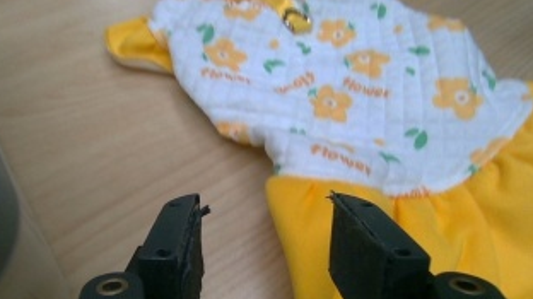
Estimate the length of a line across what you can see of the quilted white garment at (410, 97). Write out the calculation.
Real span ≈ 20.5 cm
Edges: (193, 97), (528, 97)
Span in the image = 528 - 193 = 335 px
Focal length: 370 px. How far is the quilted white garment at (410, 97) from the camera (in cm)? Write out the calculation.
Distance from the camera = focal length · real span / span in the image = 370 · 20.5 / 335 = 22.6 cm
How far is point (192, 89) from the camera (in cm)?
22.7
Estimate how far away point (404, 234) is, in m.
0.079
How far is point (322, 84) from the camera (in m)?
0.235
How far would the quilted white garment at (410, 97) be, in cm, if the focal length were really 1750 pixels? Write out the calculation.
Distance from the camera = focal length · real span / span in the image = 1750 · 20.5 / 335 = 107.1 cm
